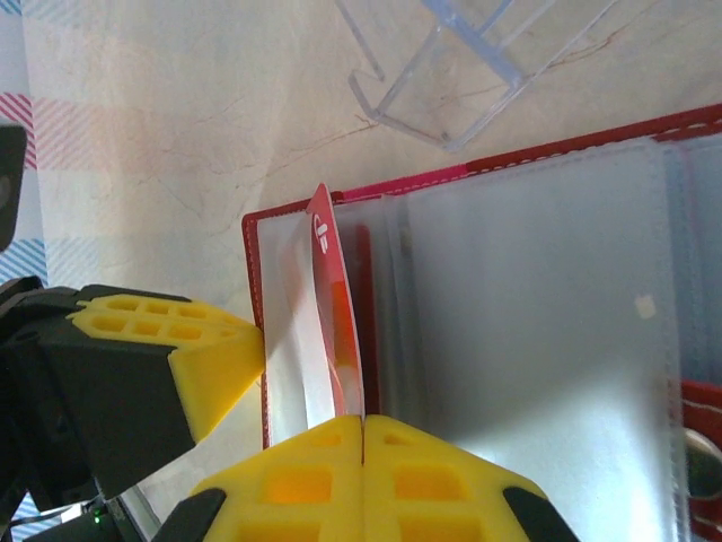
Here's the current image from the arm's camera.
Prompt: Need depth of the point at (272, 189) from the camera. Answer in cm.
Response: 16.1 centimeters

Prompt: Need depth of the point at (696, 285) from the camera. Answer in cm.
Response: 6.9 centimeters

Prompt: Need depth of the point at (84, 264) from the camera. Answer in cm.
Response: 38.4 centimeters

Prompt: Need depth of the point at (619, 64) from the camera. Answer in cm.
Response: 7.8 centimeters

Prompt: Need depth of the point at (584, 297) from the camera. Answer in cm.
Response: 8.0 centimeters

